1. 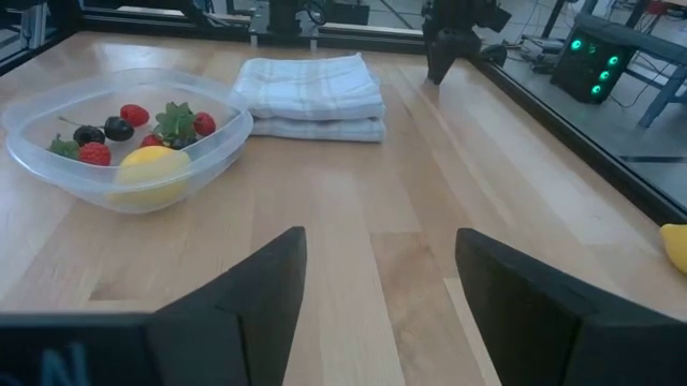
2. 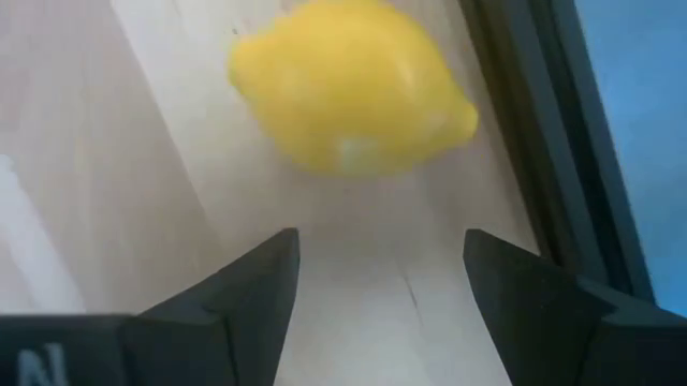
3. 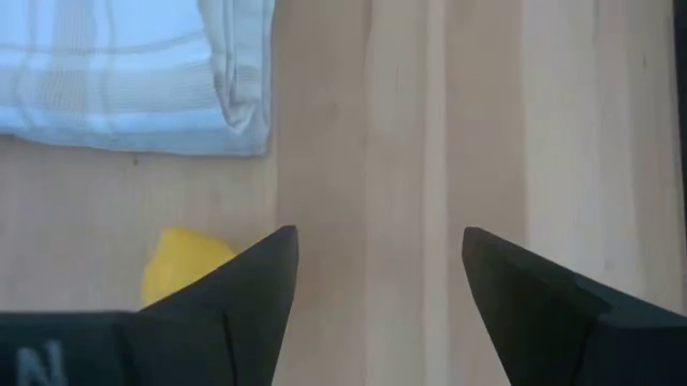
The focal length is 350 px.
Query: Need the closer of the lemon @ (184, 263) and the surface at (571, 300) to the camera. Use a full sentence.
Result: Of the two, the lemon @ (184, 263) and the surface at (571, 300), the one nearest the camera is the surface at (571, 300).
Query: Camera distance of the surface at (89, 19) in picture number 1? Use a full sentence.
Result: The surface at (89, 19) in picture number 1 is at a depth of 57 centimetres.
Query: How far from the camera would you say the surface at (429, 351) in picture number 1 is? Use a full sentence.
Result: The depth at the surface at (429, 351) in picture number 1 is 21 centimetres.
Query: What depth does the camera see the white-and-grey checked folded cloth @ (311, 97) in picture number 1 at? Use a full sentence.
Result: The z-distance from the camera to the white-and-grey checked folded cloth @ (311, 97) in picture number 1 is 38 centimetres.
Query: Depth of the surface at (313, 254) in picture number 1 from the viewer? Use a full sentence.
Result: Looking through the camera, the surface at (313, 254) in picture number 1 is about 26 centimetres away.
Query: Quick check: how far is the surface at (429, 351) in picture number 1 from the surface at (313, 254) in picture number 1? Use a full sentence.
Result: Measured point to point, the surface at (429, 351) in picture number 1 and the surface at (313, 254) in picture number 1 are 10 centimetres apart.
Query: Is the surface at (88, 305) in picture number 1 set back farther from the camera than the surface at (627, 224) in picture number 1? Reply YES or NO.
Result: NO
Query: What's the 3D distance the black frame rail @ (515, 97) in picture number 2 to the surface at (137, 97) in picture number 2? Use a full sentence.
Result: The black frame rail @ (515, 97) in picture number 2 and the surface at (137, 97) in picture number 2 sit about 10 centimetres from each other.
